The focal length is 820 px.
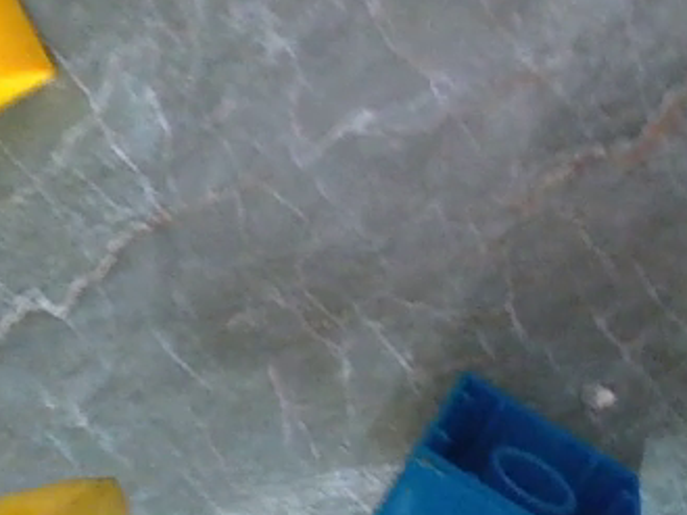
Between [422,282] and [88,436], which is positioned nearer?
[422,282]

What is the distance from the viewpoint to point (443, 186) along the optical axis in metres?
0.12

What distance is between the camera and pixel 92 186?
0.467 ft

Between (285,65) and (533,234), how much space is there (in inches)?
1.83

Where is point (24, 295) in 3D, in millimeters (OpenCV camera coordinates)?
(-54, 6, 150)

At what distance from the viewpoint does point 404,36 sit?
0.12m

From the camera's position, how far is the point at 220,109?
133 millimetres

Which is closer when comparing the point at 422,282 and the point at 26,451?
the point at 422,282

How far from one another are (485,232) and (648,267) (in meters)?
0.03

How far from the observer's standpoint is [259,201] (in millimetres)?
133

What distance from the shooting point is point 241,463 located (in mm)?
141

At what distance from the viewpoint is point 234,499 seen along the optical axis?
14.3 cm

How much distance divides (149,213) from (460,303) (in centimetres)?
5.3

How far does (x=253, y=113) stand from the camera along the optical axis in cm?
13.1

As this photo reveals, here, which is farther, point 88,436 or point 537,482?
point 88,436

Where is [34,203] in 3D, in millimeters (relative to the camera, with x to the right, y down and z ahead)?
(-51, -9, 147)

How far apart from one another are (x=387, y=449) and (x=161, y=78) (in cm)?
6.9

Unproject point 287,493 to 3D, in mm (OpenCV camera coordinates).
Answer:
(-9, 39, 139)

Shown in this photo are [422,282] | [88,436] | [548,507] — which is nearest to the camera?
[548,507]

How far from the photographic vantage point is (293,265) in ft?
0.44

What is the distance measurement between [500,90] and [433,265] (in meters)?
0.03

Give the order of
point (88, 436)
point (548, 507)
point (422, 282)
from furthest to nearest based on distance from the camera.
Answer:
point (88, 436) > point (422, 282) > point (548, 507)

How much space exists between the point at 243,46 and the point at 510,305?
0.190 feet
